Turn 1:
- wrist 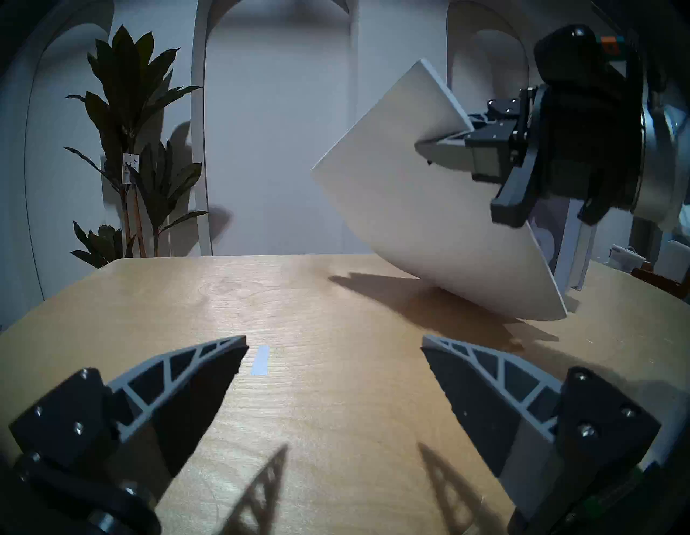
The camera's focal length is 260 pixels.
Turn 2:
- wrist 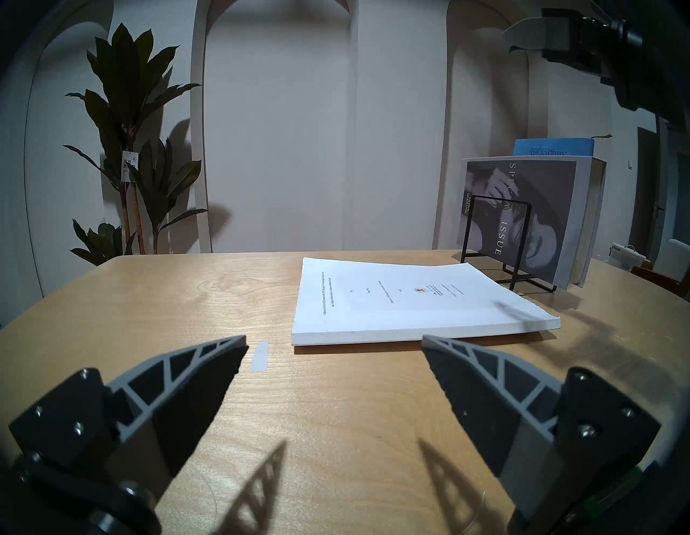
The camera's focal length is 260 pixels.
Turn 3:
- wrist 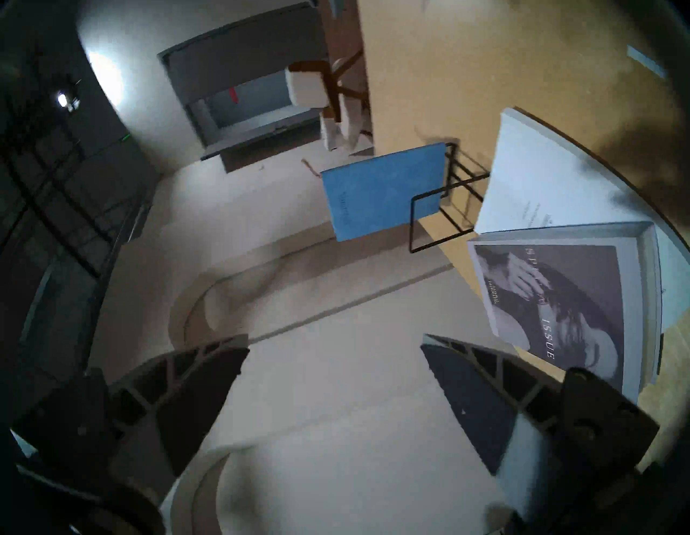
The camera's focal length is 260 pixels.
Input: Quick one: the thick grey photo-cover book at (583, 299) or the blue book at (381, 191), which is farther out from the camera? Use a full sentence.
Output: Out of the blue book at (381, 191) and the thick grey photo-cover book at (583, 299), the one further from the camera is the blue book.
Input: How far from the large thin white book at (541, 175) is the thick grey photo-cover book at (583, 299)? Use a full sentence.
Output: The Euclidean distance from the thick grey photo-cover book at (583, 299) to the large thin white book at (541, 175) measures 147 mm.
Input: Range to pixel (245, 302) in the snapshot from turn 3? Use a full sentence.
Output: The estimated depth of pixel (245, 302) in the snapshot from turn 3 from the camera is 1949 mm.
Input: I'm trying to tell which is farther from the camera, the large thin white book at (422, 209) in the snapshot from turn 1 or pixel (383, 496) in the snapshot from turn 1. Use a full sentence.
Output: Of the two, the large thin white book at (422, 209) in the snapshot from turn 1 and pixel (383, 496) in the snapshot from turn 1, the farther is the large thin white book at (422, 209) in the snapshot from turn 1.
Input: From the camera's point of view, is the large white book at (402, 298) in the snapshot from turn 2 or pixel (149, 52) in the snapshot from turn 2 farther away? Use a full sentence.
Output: Comparing the large white book at (402, 298) in the snapshot from turn 2 and pixel (149, 52) in the snapshot from turn 2, the more distant object is pixel (149, 52) in the snapshot from turn 2.
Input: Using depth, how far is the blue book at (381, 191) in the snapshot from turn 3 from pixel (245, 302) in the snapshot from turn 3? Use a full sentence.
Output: distance from the blue book at (381, 191) in the snapshot from turn 3 to pixel (245, 302) in the snapshot from turn 3 is roughly 1735 mm
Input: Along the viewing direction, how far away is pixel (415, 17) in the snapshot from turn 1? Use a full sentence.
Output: The estimated depth of pixel (415, 17) in the snapshot from turn 1 from the camera is 1143 mm.
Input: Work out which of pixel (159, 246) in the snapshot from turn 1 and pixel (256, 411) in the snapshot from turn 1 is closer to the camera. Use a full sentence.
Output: Weighing pixel (159, 246) in the snapshot from turn 1 against pixel (256, 411) in the snapshot from turn 1 for camera distance, the nearer is pixel (256, 411) in the snapshot from turn 1.
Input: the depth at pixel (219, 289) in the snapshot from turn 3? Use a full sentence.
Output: In camera coordinates, pixel (219, 289) in the snapshot from turn 3 has a depth of 2088 mm.
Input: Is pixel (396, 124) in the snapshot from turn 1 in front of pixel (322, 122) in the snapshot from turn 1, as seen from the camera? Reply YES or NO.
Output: YES
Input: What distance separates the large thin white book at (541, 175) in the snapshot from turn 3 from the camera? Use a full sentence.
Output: By my estimate, the large thin white book at (541, 175) in the snapshot from turn 3 is 273 mm from the camera.
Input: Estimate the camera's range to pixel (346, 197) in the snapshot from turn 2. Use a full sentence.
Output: Pixel (346, 197) in the snapshot from turn 2 lies at roughly 1499 mm from the camera.
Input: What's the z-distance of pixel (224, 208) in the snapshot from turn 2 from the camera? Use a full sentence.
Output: Relative to the camera, pixel (224, 208) in the snapshot from turn 2 sits at a depth of 1446 mm.
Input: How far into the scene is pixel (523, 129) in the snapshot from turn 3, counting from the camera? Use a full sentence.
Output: Pixel (523, 129) in the snapshot from turn 3 is at a depth of 264 mm.
